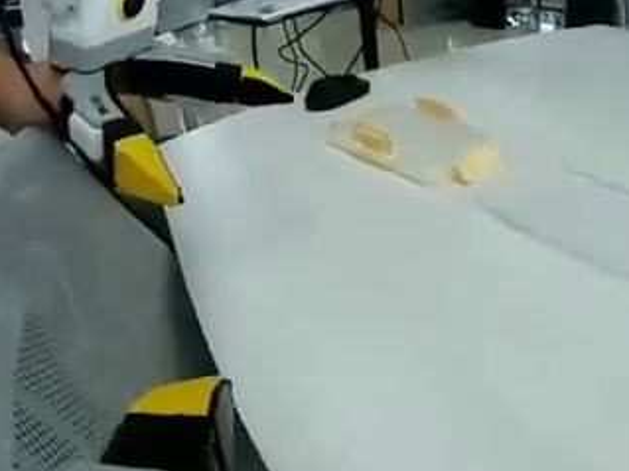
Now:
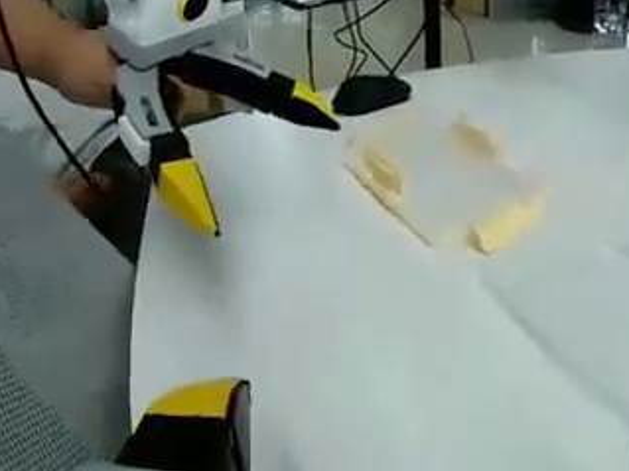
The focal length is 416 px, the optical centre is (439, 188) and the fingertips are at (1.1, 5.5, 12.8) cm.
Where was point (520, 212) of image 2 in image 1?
[489, 154]
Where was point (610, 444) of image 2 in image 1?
[608, 299]
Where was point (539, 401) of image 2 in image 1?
[545, 272]
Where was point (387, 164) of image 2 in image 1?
[376, 131]
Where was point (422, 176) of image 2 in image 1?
[406, 137]
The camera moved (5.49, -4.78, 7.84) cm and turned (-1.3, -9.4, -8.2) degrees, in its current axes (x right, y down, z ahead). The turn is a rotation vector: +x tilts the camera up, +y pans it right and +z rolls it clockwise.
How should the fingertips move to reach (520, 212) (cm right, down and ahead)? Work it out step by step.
Same point in image 1: (489, 154)
Lens distortion: small
With the camera's turn undone = (489, 154) rotated by (1.3, 9.4, 8.2) degrees = (565, 156)
Disparity in y = 156 - 212 = -56 px
Pixels from centre = 156 - 188 = -32 px
Depth = (focal length · move down - pixels from centre · move ahead) / disparity = (416 · (-4.78) - (-32) · 7.84) / (-56) = (-1988.48 - (-250.88)) / (-56) = -1737.6 / (-56) = 31.0 cm
Right of the camera = (x - centre x) · depth / focal length = (520 - 439) · 31.0 / 416 = 6.0 cm
Down from the camera = (y - centre y) · depth / focal length = (212 - 188) · 31.0 / 416 = 1.8 cm
Offset = (right, down, depth) - fingertips = (6.0, 1.8, 31.0) - (1.1, 5.5, 12.8) = (4.9, -3.7, 18.2) cm
Would the fingertips close on that exact spot? no
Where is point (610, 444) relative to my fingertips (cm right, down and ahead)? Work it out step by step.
Same point in image 1: (608, 299)
Lens distortion: too large to triangulate
Depth ≈ 16.1 cm
Right of the camera ≈ 8.3 cm
Down from the camera ≈ 12.4 cm
Offset = (right, down, depth) - fingertips = (8.3, 12.4, 16.1) - (1.1, 5.5, 12.8) = (7.2, 6.9, 3.3) cm
Would the fingertips close on that exact spot? no
